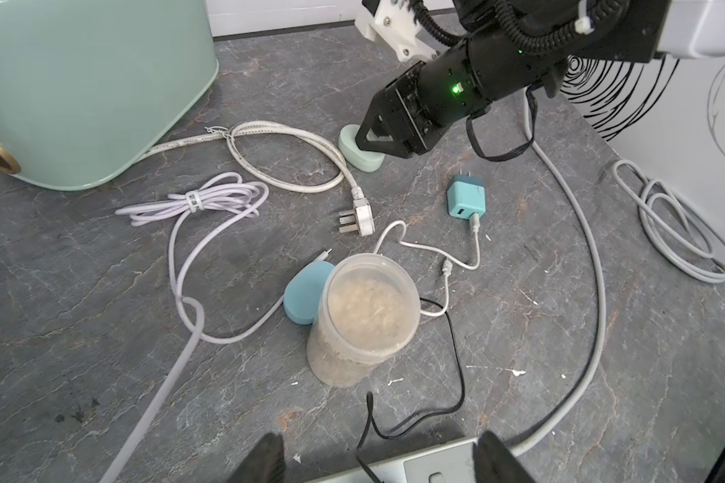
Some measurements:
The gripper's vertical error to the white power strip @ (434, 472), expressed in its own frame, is 18.4 cm down.
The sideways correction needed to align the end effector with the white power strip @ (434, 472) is 4.4 cm right.
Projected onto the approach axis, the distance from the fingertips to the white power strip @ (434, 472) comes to 10.6 cm.
